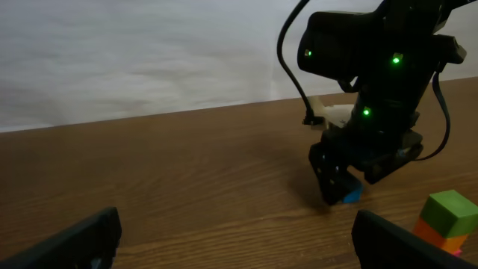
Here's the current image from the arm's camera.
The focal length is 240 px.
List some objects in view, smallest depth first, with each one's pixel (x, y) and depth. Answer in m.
1. green cube: [449, 213], 0.205 m
2. orange cube: [422, 229], 0.231 m

